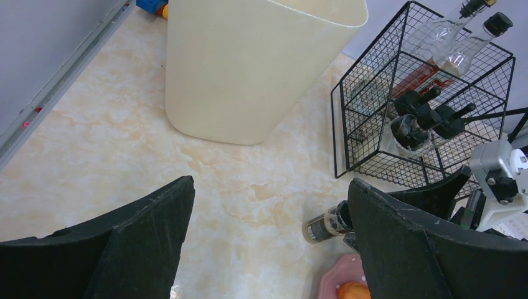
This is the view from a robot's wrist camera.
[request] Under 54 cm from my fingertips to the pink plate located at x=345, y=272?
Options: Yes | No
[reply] Yes
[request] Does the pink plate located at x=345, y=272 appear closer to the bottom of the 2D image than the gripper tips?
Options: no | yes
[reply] yes
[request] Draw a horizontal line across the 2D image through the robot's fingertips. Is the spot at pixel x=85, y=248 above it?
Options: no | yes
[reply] no
